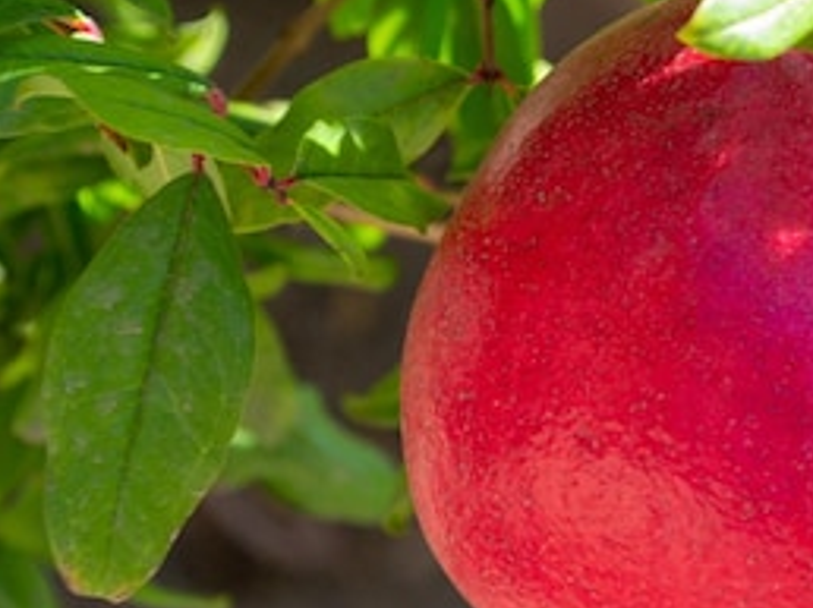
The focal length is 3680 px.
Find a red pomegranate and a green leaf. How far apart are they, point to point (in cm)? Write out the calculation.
Red pomegranate: pixel (811, 389), depth ≈ 39.4 cm
Green leaf: pixel (143, 389), depth ≈ 44.0 cm
Gap across the image ≈ 8.1 cm
Depth gap = 44.0 − 39.4 = 4.6 cm
Straight-line distance = √(gap across the image² + depth gap²) = √(8.1² + 4.6²) = 9.3 cm
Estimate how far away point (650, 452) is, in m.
0.399
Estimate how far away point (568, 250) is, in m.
0.404
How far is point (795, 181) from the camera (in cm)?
39.9
